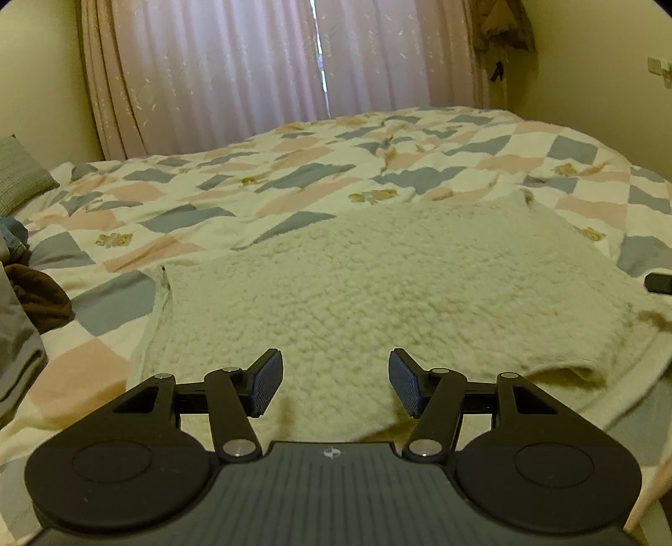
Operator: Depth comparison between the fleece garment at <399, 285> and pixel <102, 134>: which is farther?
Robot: pixel <102, 134>
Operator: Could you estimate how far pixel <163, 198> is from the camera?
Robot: about 26.4 inches
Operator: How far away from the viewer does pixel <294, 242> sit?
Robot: about 11.4 inches
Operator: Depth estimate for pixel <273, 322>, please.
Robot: about 8.7 inches
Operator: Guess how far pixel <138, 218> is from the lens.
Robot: about 20.9 inches
